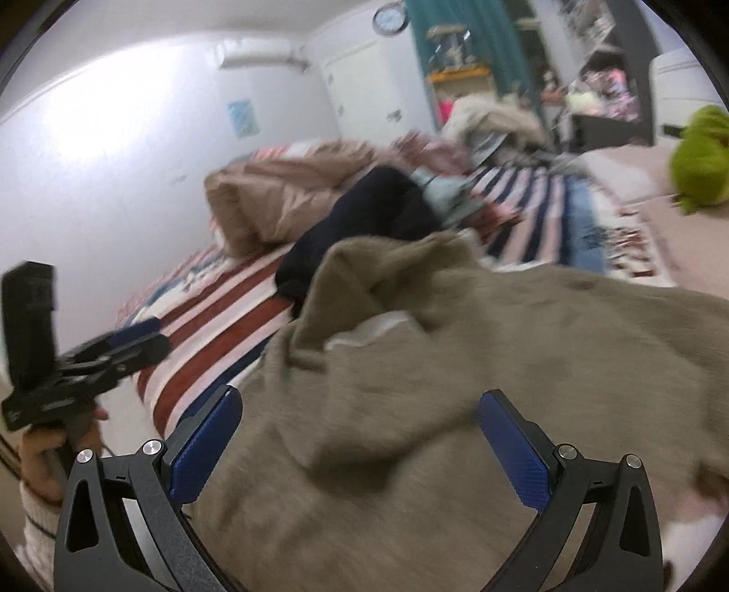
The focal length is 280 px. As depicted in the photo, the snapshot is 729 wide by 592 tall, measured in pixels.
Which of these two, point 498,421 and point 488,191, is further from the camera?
point 488,191

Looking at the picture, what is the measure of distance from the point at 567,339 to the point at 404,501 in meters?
0.222

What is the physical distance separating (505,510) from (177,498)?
0.556ft

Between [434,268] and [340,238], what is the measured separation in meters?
0.126

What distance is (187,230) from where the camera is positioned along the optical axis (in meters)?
2.006

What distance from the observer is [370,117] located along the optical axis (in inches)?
113.00

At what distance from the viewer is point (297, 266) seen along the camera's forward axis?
0.395m

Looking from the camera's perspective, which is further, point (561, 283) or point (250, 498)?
point (561, 283)

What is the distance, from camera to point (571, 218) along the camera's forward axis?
48.3cm

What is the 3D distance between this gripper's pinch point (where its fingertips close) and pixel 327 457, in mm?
94

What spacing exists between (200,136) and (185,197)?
60.6 centimetres

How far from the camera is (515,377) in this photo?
0.192 m

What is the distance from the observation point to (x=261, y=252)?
0.758m

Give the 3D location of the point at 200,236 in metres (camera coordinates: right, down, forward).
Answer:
(-1.401, -0.638, 2.118)

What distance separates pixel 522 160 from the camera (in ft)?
4.578

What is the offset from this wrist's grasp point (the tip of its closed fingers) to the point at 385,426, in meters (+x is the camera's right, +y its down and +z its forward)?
(0.017, 0.048, 0.060)

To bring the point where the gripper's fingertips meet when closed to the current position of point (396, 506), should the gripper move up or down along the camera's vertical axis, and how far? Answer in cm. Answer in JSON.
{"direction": "down", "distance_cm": 8.1}

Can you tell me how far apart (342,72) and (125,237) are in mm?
3082

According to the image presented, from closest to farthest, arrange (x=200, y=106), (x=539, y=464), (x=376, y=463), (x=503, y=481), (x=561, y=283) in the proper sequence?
1. (x=539, y=464)
2. (x=503, y=481)
3. (x=376, y=463)
4. (x=561, y=283)
5. (x=200, y=106)

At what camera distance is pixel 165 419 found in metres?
0.316

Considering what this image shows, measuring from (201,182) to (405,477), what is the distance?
8.700ft

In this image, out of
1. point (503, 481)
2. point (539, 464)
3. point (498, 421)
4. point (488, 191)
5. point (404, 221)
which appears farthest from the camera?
point (488, 191)

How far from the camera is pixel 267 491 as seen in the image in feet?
0.618

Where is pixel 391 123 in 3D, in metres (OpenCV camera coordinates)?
(0.364, -2.194, 2.783)

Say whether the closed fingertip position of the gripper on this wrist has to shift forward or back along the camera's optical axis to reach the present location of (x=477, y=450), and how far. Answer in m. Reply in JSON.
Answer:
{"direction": "forward", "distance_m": 0.031}

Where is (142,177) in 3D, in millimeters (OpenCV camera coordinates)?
(-1752, -1061, 1566)
